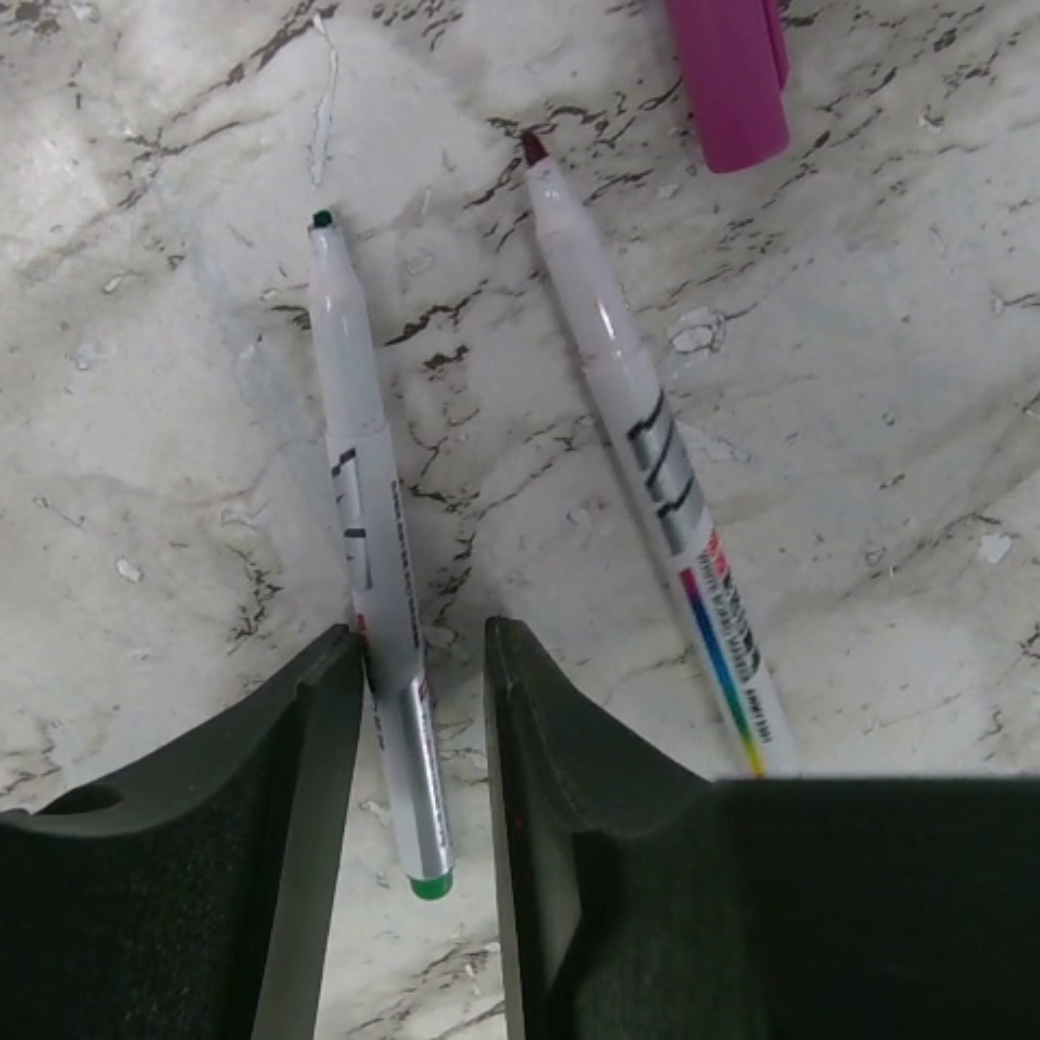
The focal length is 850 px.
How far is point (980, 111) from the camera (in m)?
0.119
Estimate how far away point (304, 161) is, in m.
0.115
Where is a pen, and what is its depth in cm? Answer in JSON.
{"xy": [618, 367], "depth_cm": 12.9}
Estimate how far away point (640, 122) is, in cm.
11.6
